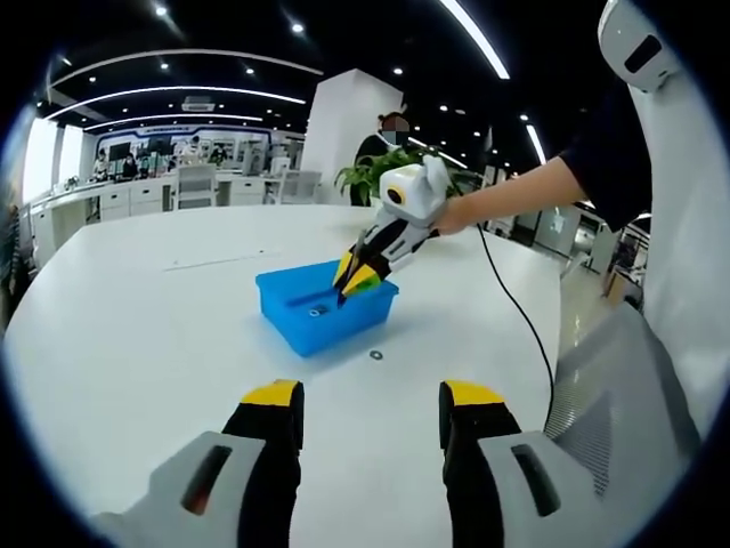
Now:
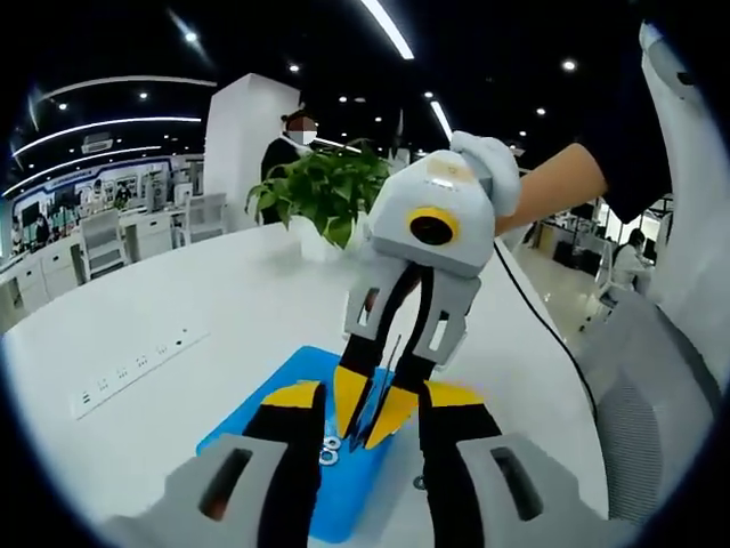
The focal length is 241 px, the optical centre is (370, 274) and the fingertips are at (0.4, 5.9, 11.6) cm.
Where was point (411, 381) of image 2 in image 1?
[376, 265]
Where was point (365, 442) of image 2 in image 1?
[344, 287]
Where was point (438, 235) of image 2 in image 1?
[397, 199]
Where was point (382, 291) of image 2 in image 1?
[379, 227]
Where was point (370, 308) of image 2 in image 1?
[371, 232]
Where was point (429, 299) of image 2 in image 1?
[400, 234]
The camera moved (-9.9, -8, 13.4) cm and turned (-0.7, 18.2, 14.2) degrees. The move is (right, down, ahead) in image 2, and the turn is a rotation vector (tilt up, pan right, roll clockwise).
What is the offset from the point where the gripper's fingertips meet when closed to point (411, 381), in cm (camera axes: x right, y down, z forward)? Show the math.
In image 1: (376, 265)
Lens distortion: too large to triangulate
Estimated depth ≈ 13.3 cm
Right of the camera ≈ 2.5 cm
Down from the camera ≈ 6.4 cm
Offset = (right, down, depth) - fingertips = (2.5, 6.4, 13.3) - (0.4, 5.9, 11.6) = (2.1, 0.5, 1.7) cm
Would closing now pinch that exact spot? no
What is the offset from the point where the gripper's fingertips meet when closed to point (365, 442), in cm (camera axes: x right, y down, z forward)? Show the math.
In image 1: (344, 287)
Lens distortion: too large to triangulate
Estimated depth ≈ 12.5 cm
Right of the camera ≈ -0.3 cm
Down from the camera ≈ 10.5 cm
Offset = (right, down, depth) - fingertips = (-0.3, 10.5, 12.5) - (0.4, 5.9, 11.6) = (-0.7, 4.6, 0.9) cm
Would closing now pinch that exact spot? no
